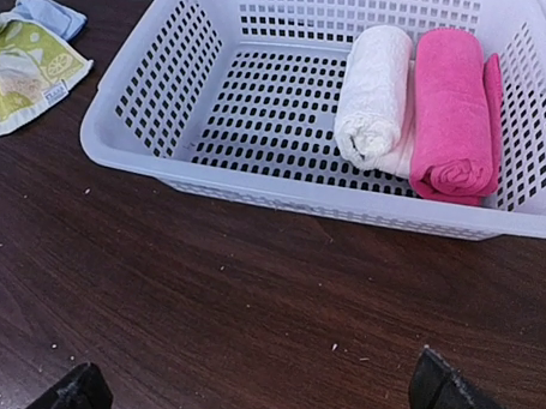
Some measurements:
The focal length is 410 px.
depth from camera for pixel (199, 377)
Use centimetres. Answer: Around 28.1 cm.
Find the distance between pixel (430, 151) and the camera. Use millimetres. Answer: Around 276 mm.
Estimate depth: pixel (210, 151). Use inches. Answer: Around 14.6 in.
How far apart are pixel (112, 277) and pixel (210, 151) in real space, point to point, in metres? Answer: Around 0.145 m.
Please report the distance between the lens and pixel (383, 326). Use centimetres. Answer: Around 28.5 cm.
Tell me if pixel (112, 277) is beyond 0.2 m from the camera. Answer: Yes.
